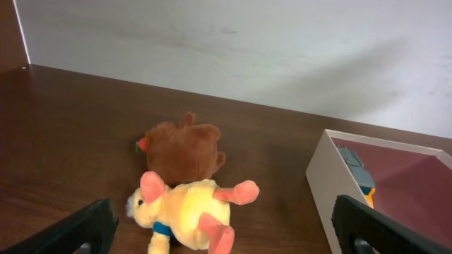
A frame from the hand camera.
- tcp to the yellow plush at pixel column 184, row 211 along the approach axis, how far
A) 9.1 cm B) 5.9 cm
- A
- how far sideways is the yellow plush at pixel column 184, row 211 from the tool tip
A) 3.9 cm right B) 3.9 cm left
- B
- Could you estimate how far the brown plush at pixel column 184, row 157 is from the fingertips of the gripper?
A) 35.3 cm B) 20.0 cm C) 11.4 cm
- B
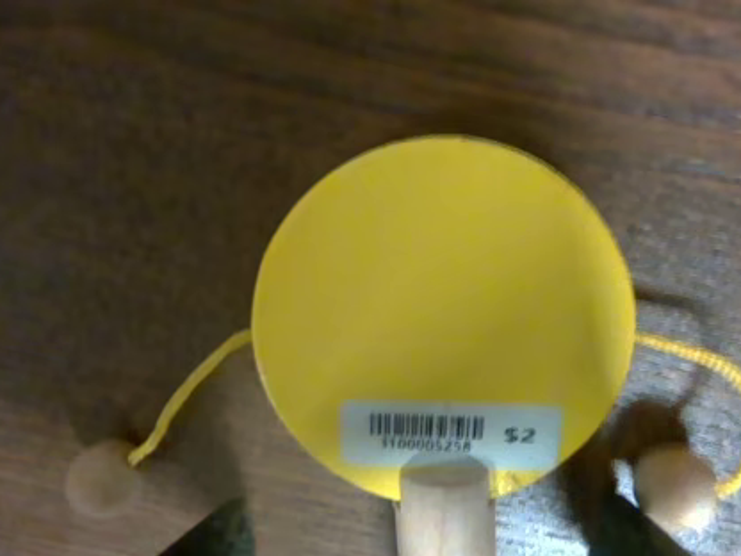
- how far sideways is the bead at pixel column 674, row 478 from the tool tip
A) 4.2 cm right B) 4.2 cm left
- A
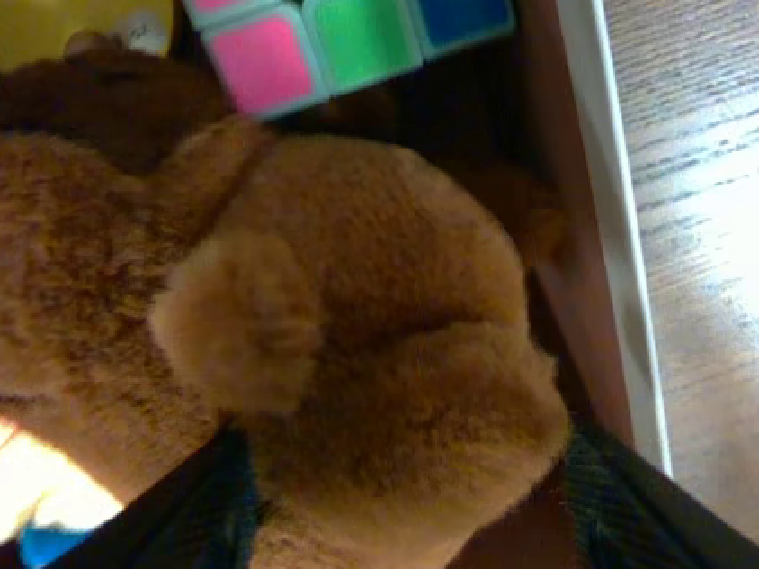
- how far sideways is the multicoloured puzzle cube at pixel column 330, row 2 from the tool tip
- 1.5 cm left
